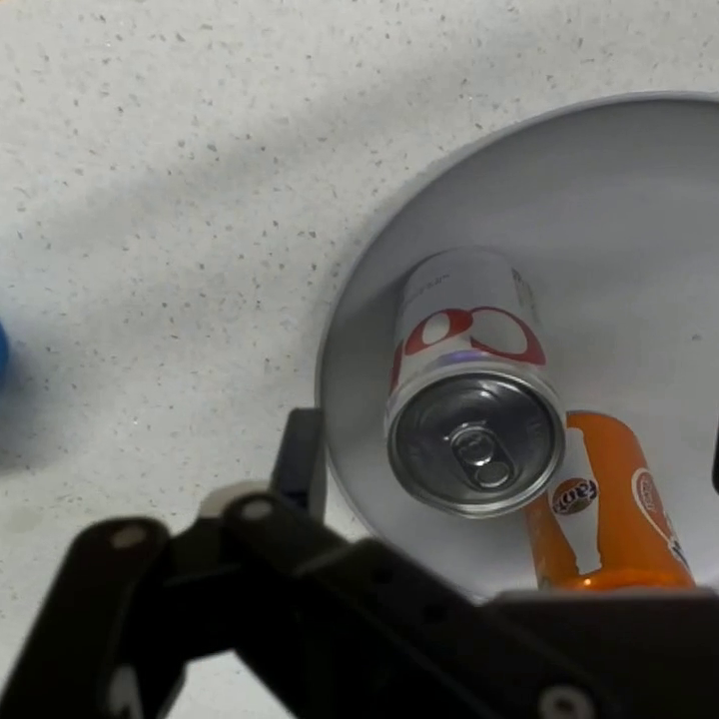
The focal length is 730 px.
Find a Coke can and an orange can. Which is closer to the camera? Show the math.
Coke can: pixel (472, 402), depth ≈ 21.6 cm
Orange can: pixel (601, 532), depth ≈ 27.0 cm
Compare the depths: 21.6 < 27.0
Closer: Coke can
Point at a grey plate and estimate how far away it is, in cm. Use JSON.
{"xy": [712, 238], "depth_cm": 29.4}
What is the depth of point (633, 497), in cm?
28.4
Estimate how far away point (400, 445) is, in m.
0.223
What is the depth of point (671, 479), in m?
0.353
